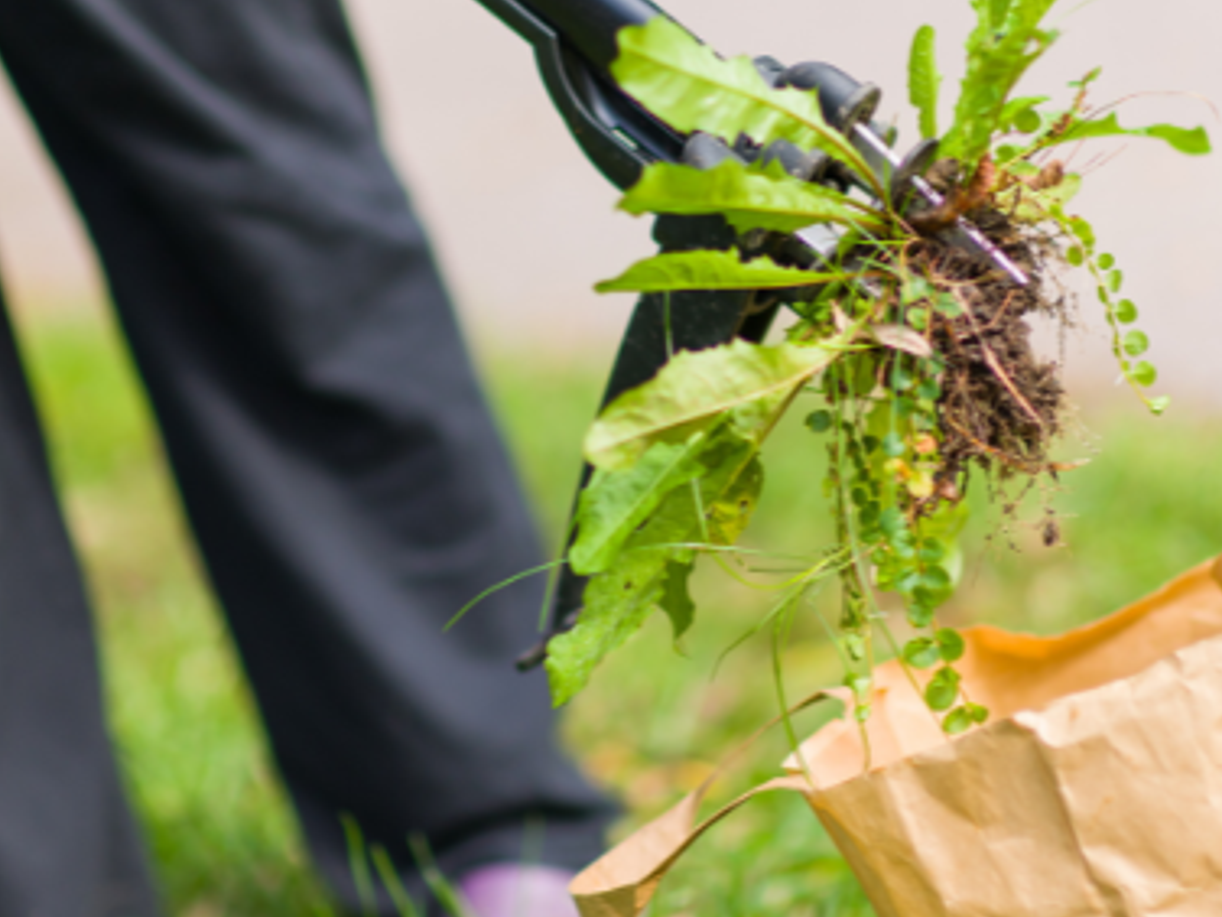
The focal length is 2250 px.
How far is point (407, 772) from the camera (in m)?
1.288
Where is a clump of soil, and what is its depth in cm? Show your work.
Pixel: (992, 339)
Endpoints: (979, 177), (1002, 482)
Size in pixels = √((1002 - 979)² + (482 - 177)²) = 306 px
Physical size ≈ 11.7 cm
Depth = focal length · physical size / size in pixels = 2250 · 11.7 / 306 = 86.0 cm
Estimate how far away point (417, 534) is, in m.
1.310
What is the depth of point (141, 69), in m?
1.173
